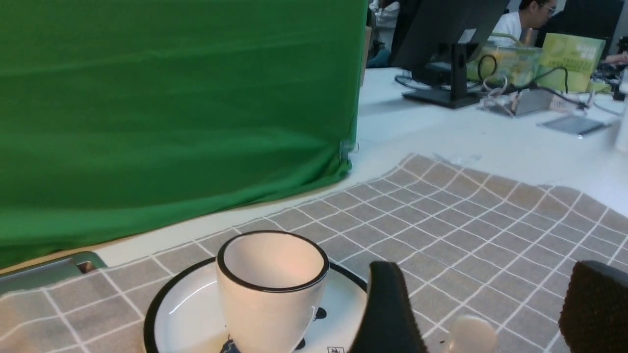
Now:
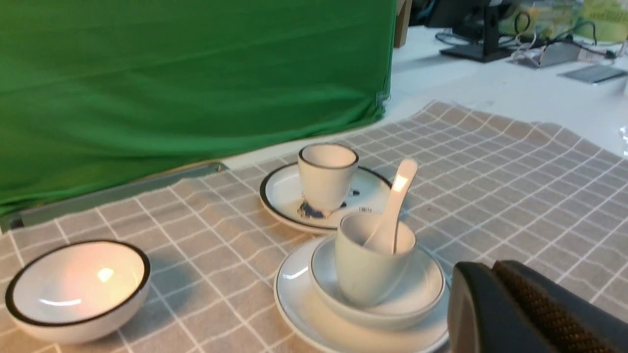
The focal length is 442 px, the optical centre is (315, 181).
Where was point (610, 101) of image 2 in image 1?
[606, 158]
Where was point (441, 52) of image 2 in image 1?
[404, 96]
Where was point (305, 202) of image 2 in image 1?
[231, 342]
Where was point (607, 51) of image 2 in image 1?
[578, 100]
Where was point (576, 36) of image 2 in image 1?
[540, 84]
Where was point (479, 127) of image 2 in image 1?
[475, 191]
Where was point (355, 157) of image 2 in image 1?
[322, 261]
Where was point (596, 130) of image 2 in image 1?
[611, 195]
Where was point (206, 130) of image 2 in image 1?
[69, 201]
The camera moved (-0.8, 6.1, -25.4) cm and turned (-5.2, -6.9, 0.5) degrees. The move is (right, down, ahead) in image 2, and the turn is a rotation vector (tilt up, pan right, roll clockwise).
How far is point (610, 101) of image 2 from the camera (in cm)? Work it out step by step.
Match in image 1: (606, 158)
Lens distortion: small
Corrected for the turn = (606, 158) rotated by (5.2, 6.9, -0.5) degrees = (692, 110)
Shift in x = 692 - 610 = 82 px
Pixels from centre = 692 - 315 = 377 px
Depth = (focal length · move right - pixels from centre · move ahead) / shift = (442 · (-0.8) - 377 · (-25.4)) / 82 = (-353.6 - (-9575.8)) / 82 = 9222.2 / 82 = 112.5 cm
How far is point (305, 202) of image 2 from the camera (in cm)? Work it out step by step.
Match in image 1: (231, 342)
Lens distortion: small
Corrected for the turn = (231, 342) rotated by (5.2, 6.9, -0.5) degrees = (288, 296)
Shift in y = 296 - 202 = 94 px
Pixels from centre = 296 - 181 = 115 px
Depth = (focal length · move down - pixels from centre · move ahead) / shift = (442 · 6.1 - 115 · (-25.4)) / 94 = (2696.2 - (-2921)) / 94 = 5617.2 / 94 = 59.8 cm
